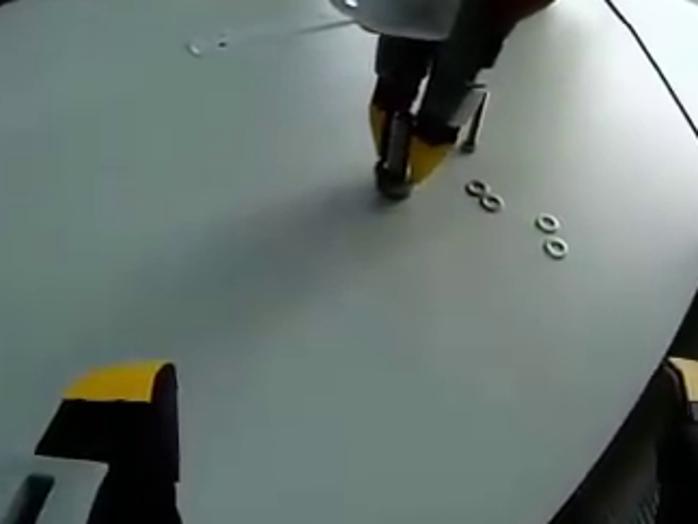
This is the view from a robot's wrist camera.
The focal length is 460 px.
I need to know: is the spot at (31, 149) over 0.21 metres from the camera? Yep
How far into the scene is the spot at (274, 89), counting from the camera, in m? 0.459 metres
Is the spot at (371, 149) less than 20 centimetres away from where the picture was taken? Nope
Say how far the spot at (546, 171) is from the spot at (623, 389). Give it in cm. 22.4 centimetres
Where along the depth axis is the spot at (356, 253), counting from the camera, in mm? 316 millimetres
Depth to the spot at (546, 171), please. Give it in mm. 390 millimetres
